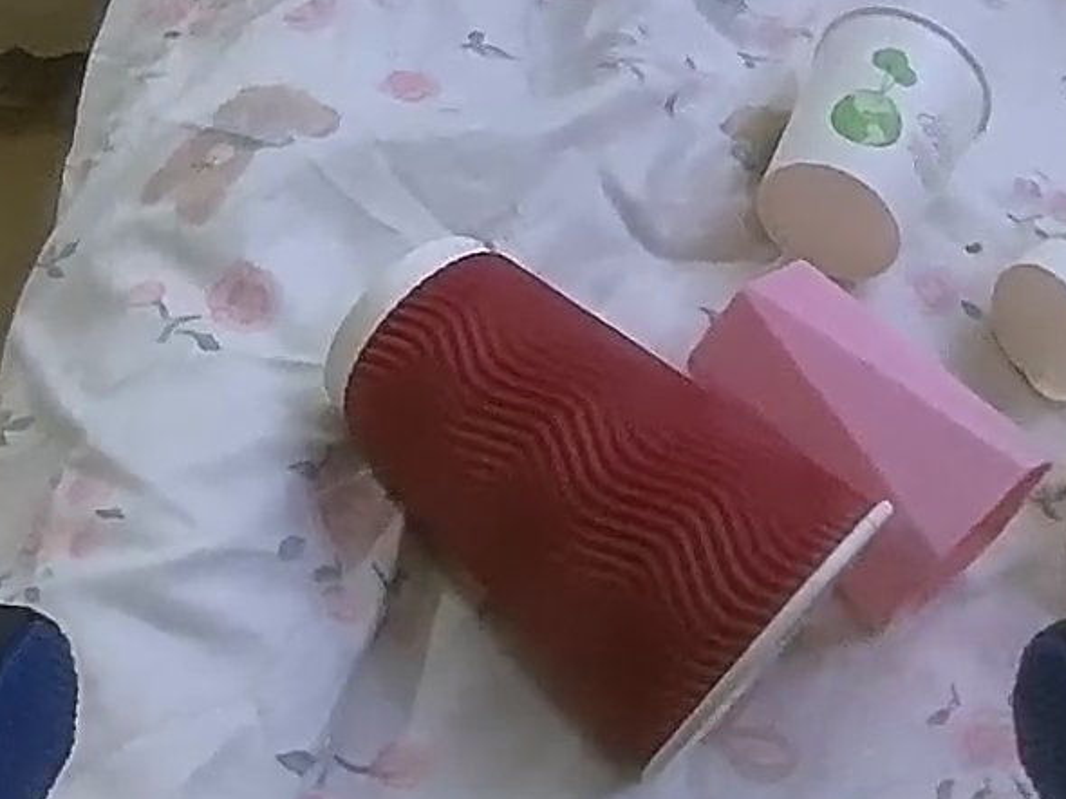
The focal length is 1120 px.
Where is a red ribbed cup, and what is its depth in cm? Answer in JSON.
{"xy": [640, 534], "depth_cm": 22.9}
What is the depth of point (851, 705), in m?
0.287
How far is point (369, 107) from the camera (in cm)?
34.5
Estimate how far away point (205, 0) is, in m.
0.413
